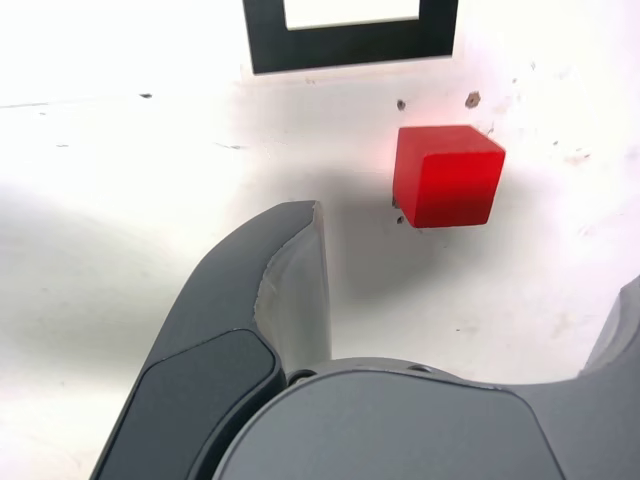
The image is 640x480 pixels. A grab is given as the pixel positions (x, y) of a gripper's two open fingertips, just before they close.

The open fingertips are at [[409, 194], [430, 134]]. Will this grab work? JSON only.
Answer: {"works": false, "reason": "too_narrow"}

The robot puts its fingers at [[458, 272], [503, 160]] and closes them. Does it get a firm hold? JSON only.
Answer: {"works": false, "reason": "slips"}

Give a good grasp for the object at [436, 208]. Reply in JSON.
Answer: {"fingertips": [[398, 218], [444, 103]]}

